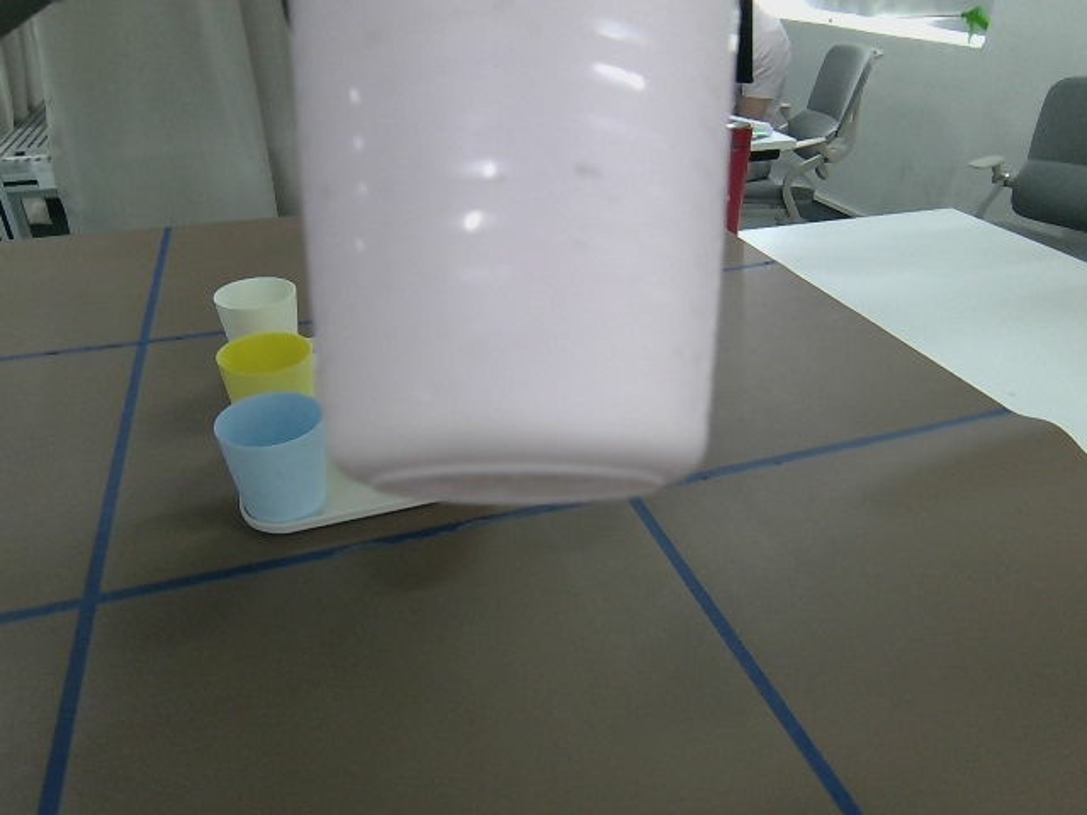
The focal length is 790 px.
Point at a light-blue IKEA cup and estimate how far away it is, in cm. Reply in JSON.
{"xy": [269, 433], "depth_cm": 60.7}
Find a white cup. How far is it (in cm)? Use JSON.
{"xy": [515, 160], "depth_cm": 10.9}
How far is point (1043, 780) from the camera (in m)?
0.42
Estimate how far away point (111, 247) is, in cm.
111.2
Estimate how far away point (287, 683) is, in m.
0.48
